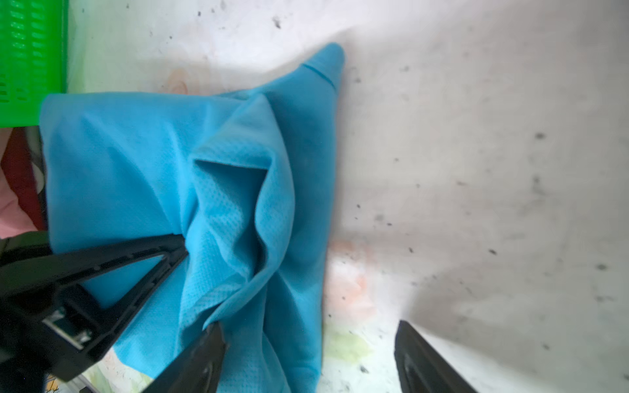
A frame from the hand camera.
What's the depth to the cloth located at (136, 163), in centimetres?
11.7 centimetres
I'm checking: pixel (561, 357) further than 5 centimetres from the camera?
yes
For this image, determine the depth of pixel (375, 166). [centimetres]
9.8 centimetres
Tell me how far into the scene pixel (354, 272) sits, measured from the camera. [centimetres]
11.1 centimetres
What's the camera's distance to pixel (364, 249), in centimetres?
10.7 centimetres
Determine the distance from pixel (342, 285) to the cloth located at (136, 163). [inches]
4.9 inches
